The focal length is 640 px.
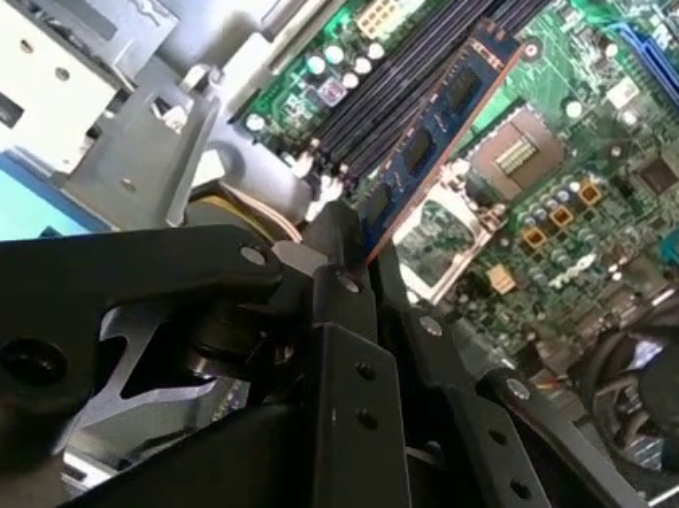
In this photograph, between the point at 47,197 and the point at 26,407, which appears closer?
the point at 26,407

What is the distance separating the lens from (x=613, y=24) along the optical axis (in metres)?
0.304

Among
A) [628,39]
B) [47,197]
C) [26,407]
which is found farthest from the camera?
[628,39]

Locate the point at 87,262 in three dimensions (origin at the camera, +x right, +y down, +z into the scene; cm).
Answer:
(-3.5, 0.1, 8.8)

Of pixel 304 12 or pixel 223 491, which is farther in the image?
pixel 304 12

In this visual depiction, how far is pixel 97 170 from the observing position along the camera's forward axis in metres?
0.200

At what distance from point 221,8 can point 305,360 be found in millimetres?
257

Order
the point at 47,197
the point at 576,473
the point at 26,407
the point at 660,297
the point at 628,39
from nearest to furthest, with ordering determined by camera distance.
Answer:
the point at 26,407
the point at 576,473
the point at 47,197
the point at 628,39
the point at 660,297

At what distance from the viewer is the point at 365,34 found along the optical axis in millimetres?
298

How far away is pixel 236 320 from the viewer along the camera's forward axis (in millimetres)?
106

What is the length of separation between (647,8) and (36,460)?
1.070 ft

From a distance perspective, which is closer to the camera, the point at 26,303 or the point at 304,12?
the point at 26,303

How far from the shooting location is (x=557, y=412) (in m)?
0.114

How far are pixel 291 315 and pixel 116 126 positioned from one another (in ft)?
0.491

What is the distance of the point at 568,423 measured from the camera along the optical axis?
0.366ft

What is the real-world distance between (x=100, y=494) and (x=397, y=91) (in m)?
0.274

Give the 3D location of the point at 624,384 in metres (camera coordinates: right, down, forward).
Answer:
(0.142, 0.065, 0.319)

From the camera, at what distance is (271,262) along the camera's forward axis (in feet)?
0.371

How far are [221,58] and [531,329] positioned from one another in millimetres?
242

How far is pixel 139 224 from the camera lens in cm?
19.8

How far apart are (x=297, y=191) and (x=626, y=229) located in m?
0.188

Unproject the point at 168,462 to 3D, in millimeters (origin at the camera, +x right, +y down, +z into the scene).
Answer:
(-19, 23, 69)

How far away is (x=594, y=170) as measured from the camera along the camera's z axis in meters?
0.345
